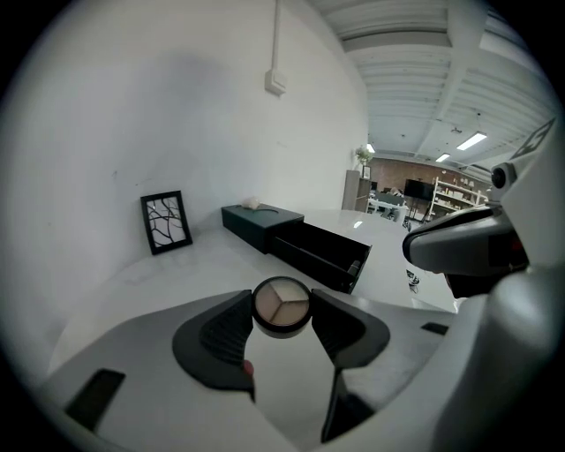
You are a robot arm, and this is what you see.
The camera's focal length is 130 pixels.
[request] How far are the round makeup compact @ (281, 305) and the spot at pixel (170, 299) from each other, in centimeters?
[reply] 20.4cm
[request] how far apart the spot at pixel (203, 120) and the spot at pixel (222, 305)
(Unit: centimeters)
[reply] About 47.2cm.
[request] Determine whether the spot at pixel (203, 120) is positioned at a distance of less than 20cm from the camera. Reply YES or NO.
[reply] NO
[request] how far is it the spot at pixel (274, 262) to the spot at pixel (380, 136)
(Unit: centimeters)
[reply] About 495.3cm apart.
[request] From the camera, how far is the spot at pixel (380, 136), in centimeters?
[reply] Estimated at 303.0cm.
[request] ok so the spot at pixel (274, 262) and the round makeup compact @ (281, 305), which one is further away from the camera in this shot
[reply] It would be the spot at pixel (274, 262).
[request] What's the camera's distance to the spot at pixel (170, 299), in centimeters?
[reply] Approximately 16.4cm.
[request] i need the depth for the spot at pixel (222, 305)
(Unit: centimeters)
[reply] Somewhere near 6.3cm.
